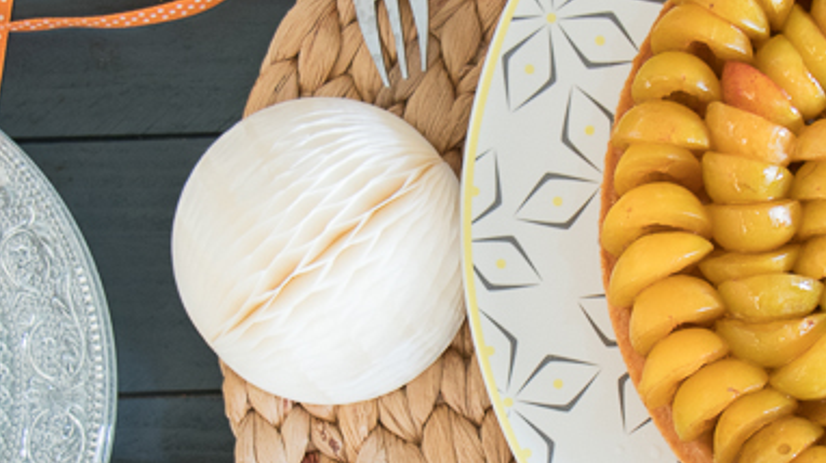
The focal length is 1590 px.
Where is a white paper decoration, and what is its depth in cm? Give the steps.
Pixel: (323, 252)
Opposite edges: (271, 107), (375, 394)
Size in the image = sqrt((375 - 271)^2 + (394 - 107)^2) = 305 px
True size: about 9.4 cm
Distance from the camera = focal length * true size / size in the image = 1590 * 9.4 / 305 = 49.0 cm
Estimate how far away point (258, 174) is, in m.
0.49
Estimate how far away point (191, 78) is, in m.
0.58
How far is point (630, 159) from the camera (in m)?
0.45
